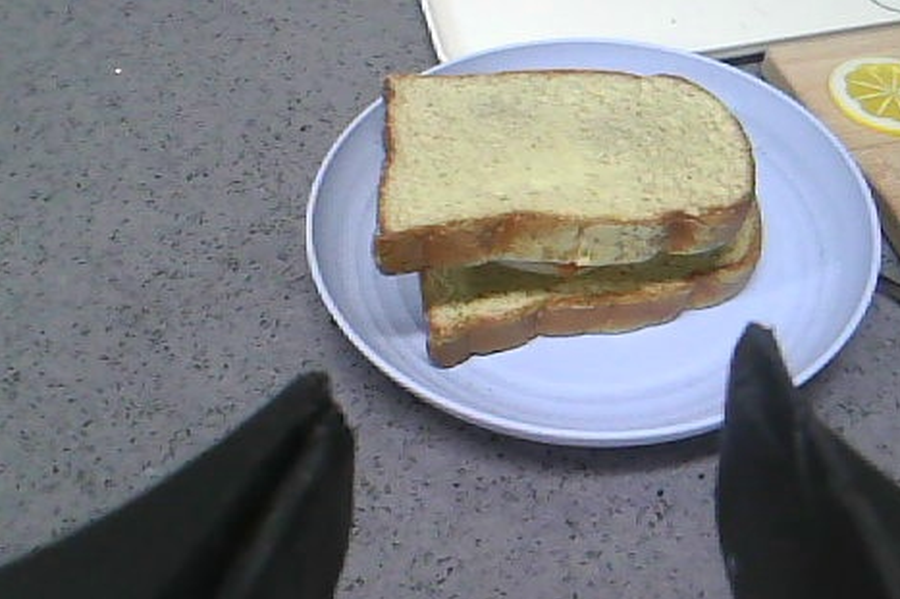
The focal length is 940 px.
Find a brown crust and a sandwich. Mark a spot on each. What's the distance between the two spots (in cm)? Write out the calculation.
Brown crust: at (567, 314), depth ≈ 35.4 cm
Sandwich: at (559, 203), depth ≈ 32.9 cm
Offset across the image ≈ 4.1 cm
Depth offset = 35.4 − 32.9 = 2.5 cm
Straight-line distance = √(offset across the image² + depth offset²) = √(4.1² + 2.5²) = 4.8 cm
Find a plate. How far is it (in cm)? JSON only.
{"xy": [644, 386], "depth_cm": 34.9}
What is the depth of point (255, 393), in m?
0.350
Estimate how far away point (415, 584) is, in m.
0.298
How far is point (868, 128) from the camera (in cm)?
43.3
